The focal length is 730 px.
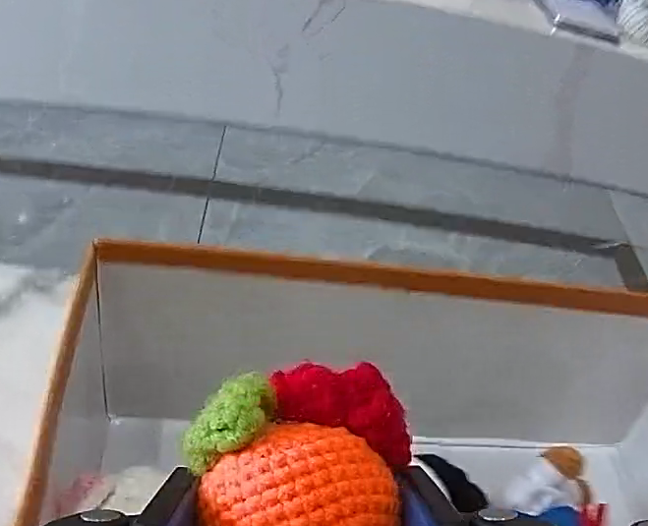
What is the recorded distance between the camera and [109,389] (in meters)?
0.334

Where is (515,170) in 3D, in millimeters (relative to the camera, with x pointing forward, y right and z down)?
(1437, 385, -188)

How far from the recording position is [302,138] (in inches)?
54.89

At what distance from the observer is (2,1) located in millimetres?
1206

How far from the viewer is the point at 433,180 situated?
135.8 centimetres

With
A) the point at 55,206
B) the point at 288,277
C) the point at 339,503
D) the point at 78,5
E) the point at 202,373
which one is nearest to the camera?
the point at 339,503

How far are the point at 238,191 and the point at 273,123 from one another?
212mm

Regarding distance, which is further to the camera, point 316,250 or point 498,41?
point 498,41

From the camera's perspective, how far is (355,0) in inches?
48.56

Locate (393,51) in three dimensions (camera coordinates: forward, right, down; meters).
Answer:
(1.290, 0.127, -0.383)

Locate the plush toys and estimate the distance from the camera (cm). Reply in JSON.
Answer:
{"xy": [559, 493], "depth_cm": 29.8}

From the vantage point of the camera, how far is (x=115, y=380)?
330 millimetres

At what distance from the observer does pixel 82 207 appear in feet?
3.737

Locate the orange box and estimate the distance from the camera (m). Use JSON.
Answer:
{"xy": [645, 311], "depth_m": 0.321}

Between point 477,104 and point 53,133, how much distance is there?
2.600 feet

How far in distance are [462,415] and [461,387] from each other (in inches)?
0.90

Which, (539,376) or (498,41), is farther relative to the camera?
(498,41)

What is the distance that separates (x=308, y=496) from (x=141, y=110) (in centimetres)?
133.1

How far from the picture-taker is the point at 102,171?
1.219 meters

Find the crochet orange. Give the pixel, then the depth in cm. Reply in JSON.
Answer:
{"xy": [296, 517], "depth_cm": 12.0}
